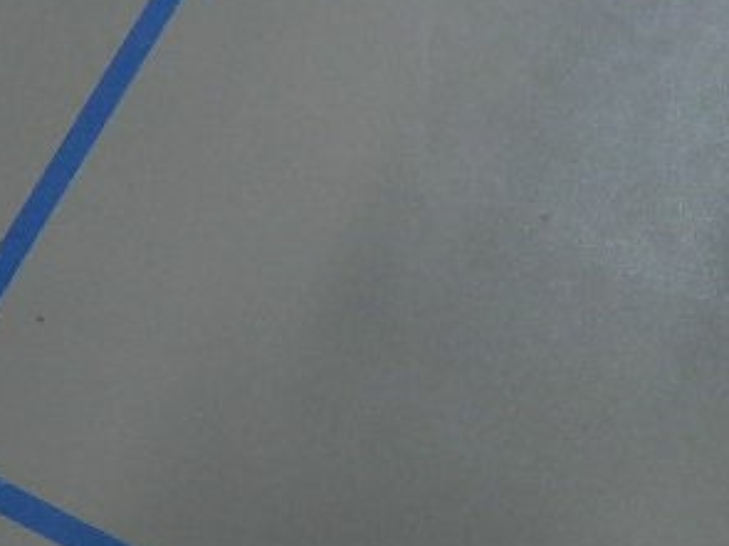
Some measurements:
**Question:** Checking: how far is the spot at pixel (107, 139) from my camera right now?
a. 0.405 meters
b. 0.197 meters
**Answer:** a

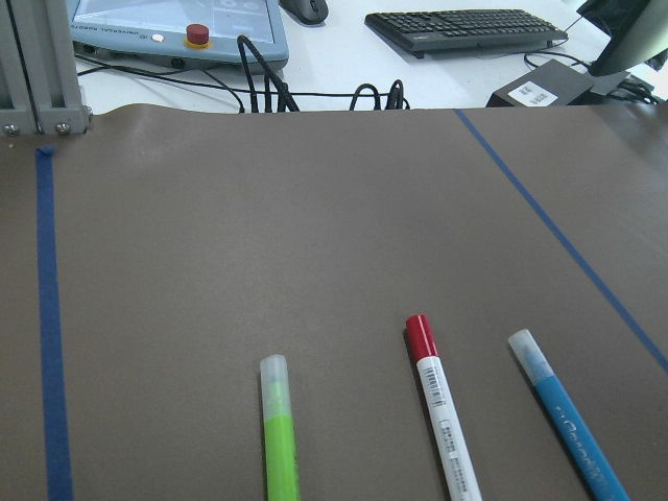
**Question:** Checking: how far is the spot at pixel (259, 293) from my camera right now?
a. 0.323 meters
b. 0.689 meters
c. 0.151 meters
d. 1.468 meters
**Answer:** a

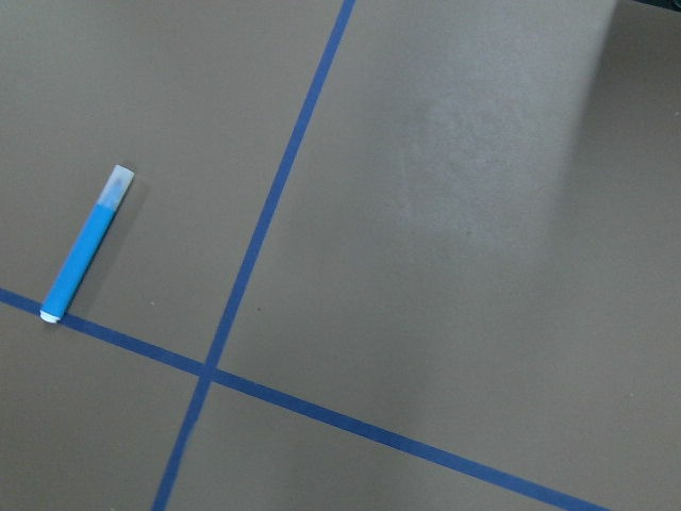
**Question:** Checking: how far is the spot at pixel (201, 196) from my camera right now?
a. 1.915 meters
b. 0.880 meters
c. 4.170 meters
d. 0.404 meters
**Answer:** d

